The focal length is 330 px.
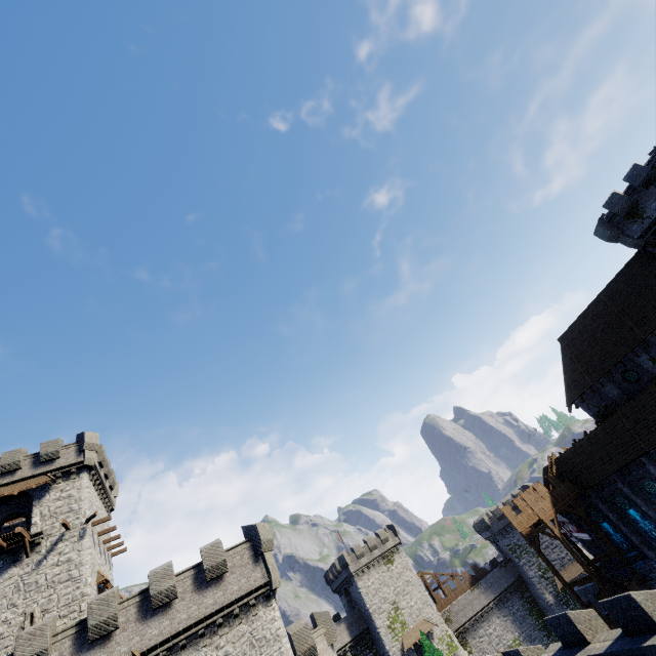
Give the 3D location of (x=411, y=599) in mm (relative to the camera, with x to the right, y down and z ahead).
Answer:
(12607, 40915, 49500)

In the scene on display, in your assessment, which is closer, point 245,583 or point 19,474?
point 245,583

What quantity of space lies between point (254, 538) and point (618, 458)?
30.2 m

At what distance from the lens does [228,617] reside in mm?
19750

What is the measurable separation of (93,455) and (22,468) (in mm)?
4938

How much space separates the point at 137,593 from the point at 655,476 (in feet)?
124

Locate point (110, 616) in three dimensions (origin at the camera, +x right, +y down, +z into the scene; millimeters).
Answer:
(-12005, 15903, 18078)

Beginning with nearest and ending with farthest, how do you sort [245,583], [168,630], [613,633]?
[613,633] → [168,630] → [245,583]

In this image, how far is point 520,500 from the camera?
103 ft

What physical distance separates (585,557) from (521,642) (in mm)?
34330

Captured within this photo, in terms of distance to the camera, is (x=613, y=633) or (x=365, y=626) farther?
(x=365, y=626)

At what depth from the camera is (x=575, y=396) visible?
106ft

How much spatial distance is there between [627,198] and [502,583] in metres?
58.4

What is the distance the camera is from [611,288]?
3091 cm

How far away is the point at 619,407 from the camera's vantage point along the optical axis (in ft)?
97.2

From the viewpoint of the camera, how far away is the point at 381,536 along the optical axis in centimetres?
5425

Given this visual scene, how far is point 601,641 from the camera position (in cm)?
1145

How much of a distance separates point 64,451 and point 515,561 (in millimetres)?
65504

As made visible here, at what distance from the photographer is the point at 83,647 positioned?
1738cm

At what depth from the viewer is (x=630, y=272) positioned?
2938 cm

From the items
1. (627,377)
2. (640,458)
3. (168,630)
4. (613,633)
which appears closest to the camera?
(613,633)

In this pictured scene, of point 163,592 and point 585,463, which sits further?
point 585,463

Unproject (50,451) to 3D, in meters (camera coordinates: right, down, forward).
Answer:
(-24.13, 10.75, 28.55)
